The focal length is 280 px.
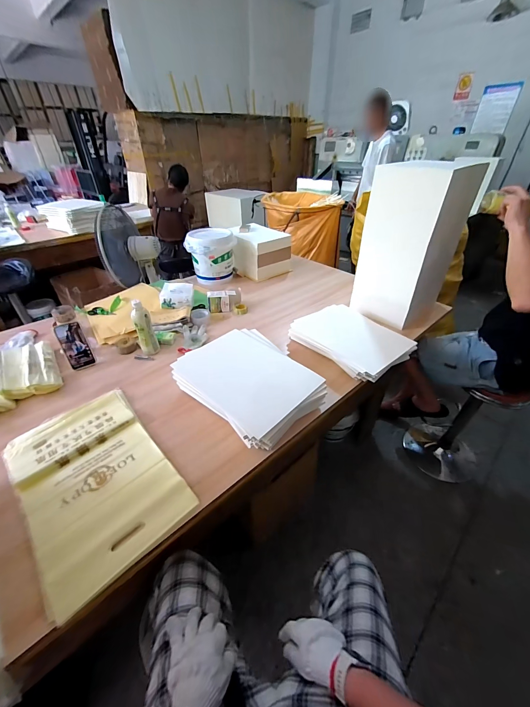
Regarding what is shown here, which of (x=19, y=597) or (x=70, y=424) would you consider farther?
(x=70, y=424)

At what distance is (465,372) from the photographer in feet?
3.714

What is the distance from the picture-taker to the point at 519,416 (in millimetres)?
1741

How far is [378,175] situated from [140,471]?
3.963ft

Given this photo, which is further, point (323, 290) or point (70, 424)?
point (323, 290)

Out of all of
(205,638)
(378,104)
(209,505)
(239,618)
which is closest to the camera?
(205,638)

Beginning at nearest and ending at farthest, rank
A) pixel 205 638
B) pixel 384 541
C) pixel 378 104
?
1. pixel 205 638
2. pixel 384 541
3. pixel 378 104

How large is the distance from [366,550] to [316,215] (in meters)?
2.285

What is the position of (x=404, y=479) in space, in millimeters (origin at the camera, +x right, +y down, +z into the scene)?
(713, 638, 1425)

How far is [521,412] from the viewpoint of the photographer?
5.844 feet

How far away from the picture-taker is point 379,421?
5.457ft

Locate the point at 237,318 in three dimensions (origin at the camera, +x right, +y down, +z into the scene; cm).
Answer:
(-12.4, -16.4, 125.7)

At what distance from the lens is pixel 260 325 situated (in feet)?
4.083

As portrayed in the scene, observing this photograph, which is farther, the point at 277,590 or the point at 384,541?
the point at 384,541

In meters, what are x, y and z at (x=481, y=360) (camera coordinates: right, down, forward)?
(0.848, 0.021, 1.089)

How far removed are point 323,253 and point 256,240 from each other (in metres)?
1.129

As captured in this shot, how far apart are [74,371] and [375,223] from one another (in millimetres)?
1226

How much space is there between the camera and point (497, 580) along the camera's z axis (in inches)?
45.22

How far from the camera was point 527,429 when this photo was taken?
5.577 ft

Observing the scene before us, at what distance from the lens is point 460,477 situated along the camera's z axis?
4.895 ft

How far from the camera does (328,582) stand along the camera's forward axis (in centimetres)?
65.1

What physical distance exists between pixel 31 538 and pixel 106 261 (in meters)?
1.140

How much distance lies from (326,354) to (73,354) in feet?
2.953
